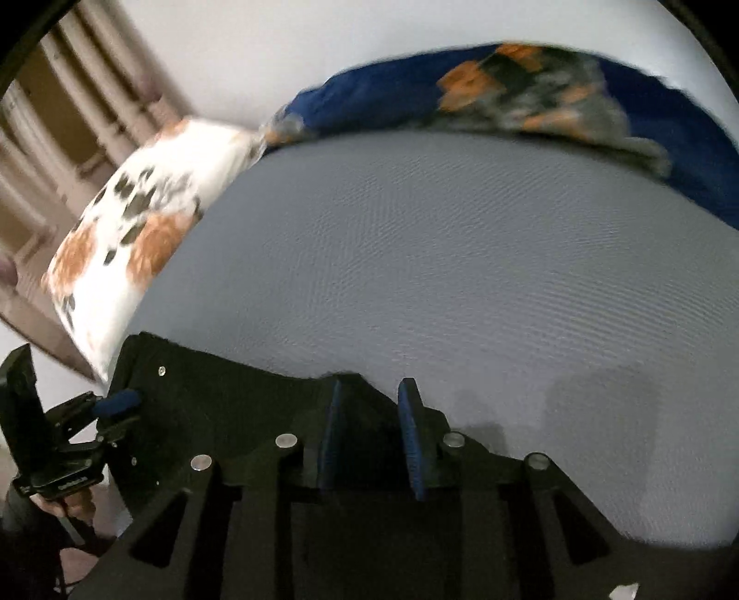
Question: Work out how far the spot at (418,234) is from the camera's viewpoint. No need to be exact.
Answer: 23 cm

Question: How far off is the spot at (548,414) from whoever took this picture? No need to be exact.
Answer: 13 cm

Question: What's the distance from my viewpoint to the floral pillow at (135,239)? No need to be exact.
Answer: 40 cm

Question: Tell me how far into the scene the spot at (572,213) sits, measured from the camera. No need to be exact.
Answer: 19 cm

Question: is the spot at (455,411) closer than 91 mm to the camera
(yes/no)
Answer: No

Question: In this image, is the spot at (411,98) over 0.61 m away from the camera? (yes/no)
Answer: No

